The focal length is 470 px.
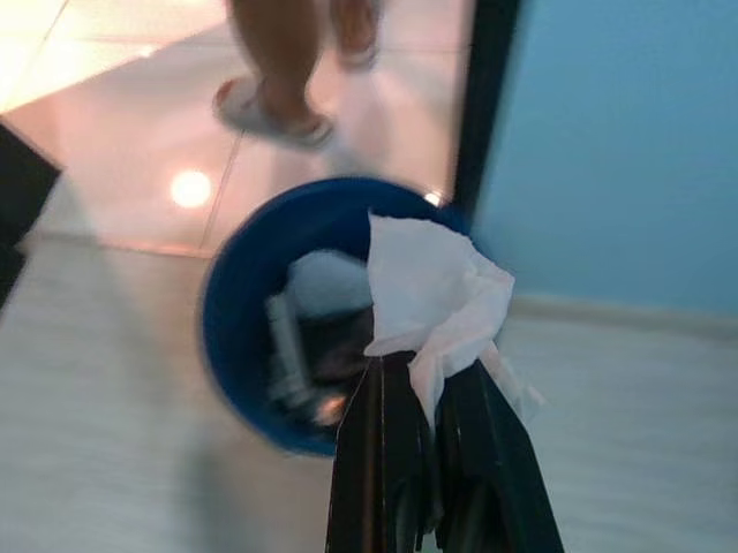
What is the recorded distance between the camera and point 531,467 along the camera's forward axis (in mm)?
68

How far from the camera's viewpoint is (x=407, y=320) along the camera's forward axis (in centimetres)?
9.2

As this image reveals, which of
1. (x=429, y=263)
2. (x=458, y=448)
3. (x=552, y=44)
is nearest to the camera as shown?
(x=458, y=448)

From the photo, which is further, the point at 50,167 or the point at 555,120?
the point at 50,167

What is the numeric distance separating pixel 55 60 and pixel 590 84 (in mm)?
1131

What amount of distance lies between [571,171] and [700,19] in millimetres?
143

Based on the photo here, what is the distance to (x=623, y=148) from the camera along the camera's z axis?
35.1cm

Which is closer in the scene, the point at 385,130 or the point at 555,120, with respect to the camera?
the point at 555,120

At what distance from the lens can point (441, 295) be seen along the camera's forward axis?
93 mm

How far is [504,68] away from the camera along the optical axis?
0.303 metres

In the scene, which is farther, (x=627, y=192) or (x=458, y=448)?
(x=627, y=192)

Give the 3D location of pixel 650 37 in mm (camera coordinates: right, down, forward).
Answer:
(162, -132, 267)

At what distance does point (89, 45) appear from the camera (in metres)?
1.021

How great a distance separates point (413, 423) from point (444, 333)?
0.054 ft

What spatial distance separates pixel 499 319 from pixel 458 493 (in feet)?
0.105

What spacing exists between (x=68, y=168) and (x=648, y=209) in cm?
96.4

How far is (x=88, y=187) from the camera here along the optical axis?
0.877 metres

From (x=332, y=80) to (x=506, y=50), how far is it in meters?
0.691

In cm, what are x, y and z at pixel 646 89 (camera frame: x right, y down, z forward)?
(17.9, -11.4, 30.0)

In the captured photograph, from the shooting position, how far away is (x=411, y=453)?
0.227 ft

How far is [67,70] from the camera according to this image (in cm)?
99.5

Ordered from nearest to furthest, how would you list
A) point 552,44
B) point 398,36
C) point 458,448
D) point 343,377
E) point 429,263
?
point 458,448 < point 429,263 < point 552,44 < point 343,377 < point 398,36

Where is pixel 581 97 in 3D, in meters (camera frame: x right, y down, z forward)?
(0.144, -0.115, 0.315)
